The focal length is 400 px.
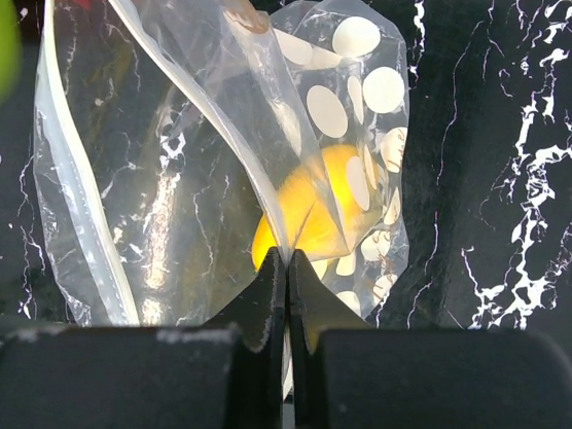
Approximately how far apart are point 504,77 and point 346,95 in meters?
0.128

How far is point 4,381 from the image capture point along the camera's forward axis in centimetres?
3.2

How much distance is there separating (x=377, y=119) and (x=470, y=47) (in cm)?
9.2

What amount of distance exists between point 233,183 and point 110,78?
13.2 cm

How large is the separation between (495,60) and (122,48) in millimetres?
299

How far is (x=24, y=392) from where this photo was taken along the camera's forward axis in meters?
0.032

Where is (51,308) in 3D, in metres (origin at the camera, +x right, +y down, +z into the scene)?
(-0.207, 0.083, 0.358)

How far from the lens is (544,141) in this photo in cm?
32.0

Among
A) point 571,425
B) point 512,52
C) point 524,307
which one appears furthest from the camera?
point 524,307

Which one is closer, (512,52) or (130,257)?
(512,52)

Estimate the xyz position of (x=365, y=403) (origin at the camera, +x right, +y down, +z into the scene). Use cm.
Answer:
(0.6, 1.4, 3.1)

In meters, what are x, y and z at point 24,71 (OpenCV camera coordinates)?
(-0.213, -0.117, 0.326)

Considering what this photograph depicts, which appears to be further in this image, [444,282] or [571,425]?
[444,282]

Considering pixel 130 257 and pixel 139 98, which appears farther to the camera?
pixel 130 257

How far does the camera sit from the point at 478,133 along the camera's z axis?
12.66 inches

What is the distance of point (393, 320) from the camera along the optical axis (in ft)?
1.143

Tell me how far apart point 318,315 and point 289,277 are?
0.030 metres

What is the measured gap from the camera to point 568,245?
33.3 cm

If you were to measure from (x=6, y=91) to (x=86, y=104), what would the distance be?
0.067m

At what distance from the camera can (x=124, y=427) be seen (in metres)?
0.030

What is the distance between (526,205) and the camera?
329 millimetres

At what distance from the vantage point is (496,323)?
13.61 inches

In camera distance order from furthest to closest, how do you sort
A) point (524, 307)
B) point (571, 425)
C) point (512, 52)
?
point (524, 307), point (512, 52), point (571, 425)
